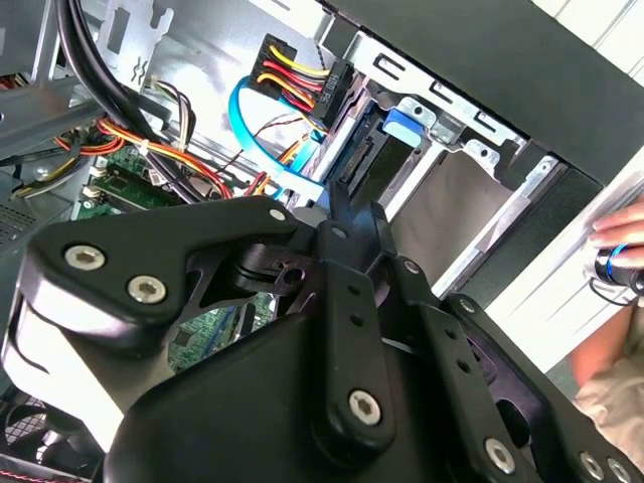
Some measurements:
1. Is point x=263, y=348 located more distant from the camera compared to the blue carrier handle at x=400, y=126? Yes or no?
No.
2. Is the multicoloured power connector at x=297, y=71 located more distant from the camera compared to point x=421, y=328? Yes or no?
Yes.
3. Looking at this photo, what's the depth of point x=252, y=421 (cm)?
Roughly 6.2 centimeters.
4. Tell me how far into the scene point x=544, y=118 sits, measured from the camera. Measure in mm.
Roughly 152 millimeters.
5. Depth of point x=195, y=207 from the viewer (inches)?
Roughly 3.9 inches.
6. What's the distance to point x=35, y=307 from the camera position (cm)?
Roughly 6.8 centimeters.
